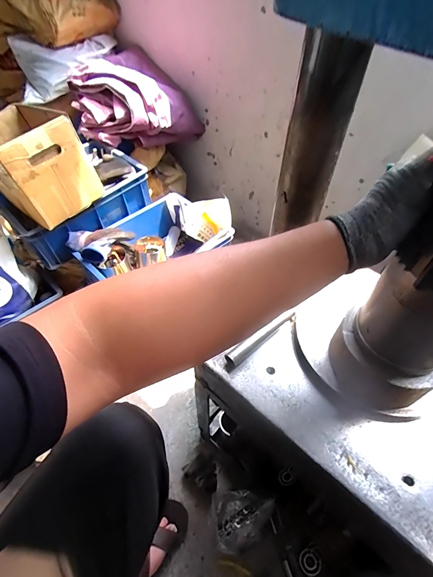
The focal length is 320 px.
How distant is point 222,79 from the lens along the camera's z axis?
3.693 ft

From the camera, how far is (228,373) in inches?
19.61

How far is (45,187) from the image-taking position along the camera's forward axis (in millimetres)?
787

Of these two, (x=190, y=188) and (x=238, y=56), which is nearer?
(x=238, y=56)

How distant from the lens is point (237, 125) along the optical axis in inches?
47.21

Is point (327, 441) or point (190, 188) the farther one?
point (190, 188)

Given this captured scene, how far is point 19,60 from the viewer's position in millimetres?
1260

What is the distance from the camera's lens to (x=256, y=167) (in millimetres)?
1262

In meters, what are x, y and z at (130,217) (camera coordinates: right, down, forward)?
(-0.275, -0.225, 1.037)

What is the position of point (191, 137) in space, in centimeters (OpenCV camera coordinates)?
(-9.7, -57.4, 125.1)

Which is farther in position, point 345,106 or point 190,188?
point 190,188

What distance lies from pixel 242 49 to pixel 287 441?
1135 mm

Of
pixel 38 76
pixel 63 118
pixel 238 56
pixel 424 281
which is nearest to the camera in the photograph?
pixel 424 281

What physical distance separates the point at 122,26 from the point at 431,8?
144.1 centimetres

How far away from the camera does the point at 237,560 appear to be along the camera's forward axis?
0.680 meters

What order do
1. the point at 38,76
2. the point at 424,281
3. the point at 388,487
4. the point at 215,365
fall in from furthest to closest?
the point at 38,76
the point at 215,365
the point at 388,487
the point at 424,281

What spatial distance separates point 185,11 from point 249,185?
1.894 feet

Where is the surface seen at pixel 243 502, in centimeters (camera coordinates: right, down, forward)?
(6.3, 50.2, 71.4)

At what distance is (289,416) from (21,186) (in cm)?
75.8

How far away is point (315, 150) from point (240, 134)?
0.940 m

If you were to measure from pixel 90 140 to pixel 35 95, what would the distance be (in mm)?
326

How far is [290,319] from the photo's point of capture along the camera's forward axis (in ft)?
1.824

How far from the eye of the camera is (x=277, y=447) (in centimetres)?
71.0
